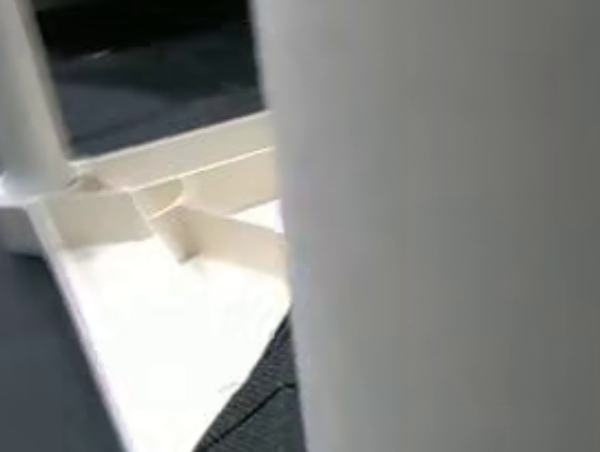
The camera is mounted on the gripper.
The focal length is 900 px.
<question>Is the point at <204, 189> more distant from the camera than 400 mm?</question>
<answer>Yes</answer>
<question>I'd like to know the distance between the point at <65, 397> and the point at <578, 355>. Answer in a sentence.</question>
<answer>The actual distance between the point at <65, 397> and the point at <578, 355> is close to 431 mm.</answer>
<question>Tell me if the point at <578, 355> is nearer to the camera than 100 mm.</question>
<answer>Yes</answer>
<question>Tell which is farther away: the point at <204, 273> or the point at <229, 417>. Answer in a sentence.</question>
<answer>Between the point at <204, 273> and the point at <229, 417>, the more distant from the lens is the point at <204, 273>.</answer>
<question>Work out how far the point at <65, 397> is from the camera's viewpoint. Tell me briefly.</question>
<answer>The point at <65, 397> is at a depth of 451 mm.</answer>
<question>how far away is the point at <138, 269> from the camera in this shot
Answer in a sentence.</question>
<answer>The estimated depth of the point at <138, 269> from the camera is 478 mm.</answer>
